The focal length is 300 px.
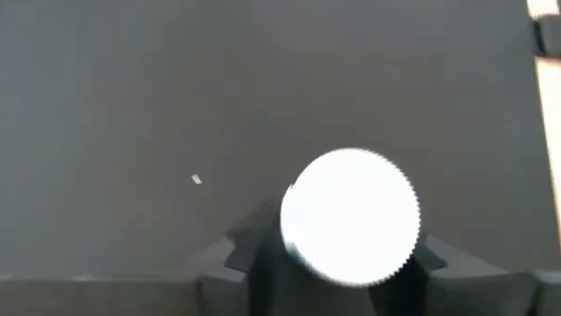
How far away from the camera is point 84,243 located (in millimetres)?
117

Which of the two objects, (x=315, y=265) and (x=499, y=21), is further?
(x=499, y=21)

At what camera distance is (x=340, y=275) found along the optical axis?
2.54 inches

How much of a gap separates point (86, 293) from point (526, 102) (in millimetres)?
197

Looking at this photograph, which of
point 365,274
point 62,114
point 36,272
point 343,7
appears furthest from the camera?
point 343,7

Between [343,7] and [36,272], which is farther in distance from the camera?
[343,7]

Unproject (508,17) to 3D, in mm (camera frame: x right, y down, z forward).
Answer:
(133, -82, 171)

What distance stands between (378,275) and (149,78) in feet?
0.437

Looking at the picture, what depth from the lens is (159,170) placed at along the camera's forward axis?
0.424ft

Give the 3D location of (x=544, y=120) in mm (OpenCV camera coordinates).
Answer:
(136, -19, 149)

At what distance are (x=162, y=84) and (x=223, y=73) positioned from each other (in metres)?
0.029

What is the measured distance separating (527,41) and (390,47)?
0.081 meters

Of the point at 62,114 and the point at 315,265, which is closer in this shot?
the point at 315,265

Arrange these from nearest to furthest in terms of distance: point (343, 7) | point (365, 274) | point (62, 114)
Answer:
point (365, 274) < point (62, 114) < point (343, 7)

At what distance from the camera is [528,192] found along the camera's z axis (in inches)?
5.33

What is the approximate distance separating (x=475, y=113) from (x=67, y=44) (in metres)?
0.208

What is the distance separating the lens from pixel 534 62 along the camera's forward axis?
0.160 meters

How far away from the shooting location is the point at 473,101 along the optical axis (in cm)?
15.1

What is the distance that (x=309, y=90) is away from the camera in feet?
0.483

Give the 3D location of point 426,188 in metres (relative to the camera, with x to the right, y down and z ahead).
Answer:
(0.066, 0.014, 0.134)

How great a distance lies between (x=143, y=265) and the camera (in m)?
0.116

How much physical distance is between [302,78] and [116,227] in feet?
0.351

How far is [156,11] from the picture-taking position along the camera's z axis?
158mm
